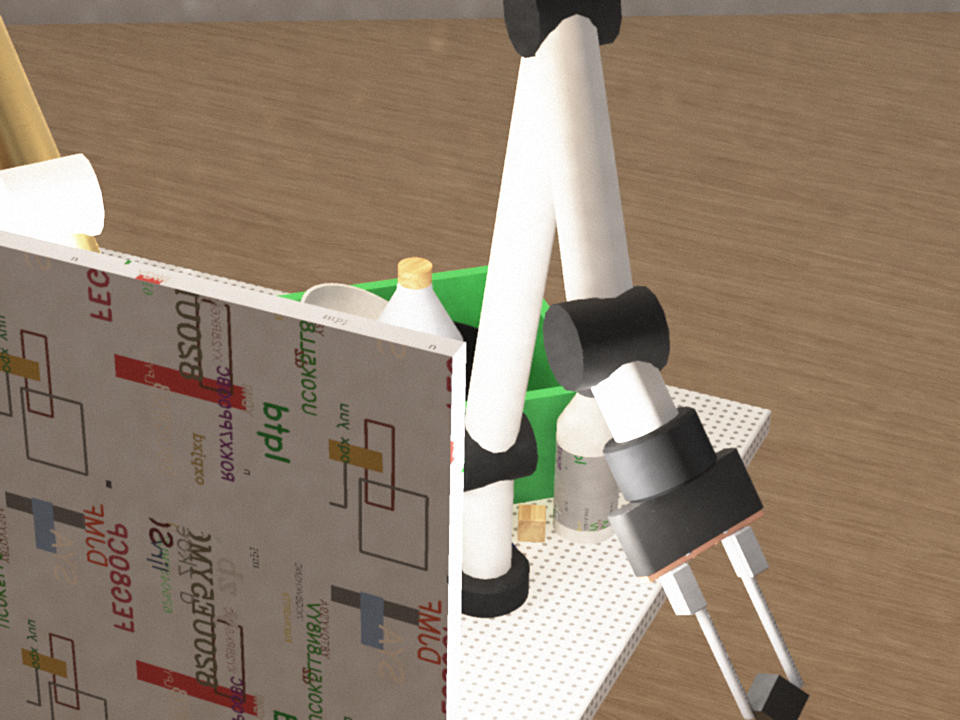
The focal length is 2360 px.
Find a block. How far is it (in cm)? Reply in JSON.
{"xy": [776, 698], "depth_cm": 168.7}
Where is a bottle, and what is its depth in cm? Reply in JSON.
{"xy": [583, 473], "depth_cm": 222.1}
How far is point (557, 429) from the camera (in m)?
2.226
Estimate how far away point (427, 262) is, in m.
2.091
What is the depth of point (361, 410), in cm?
157.2
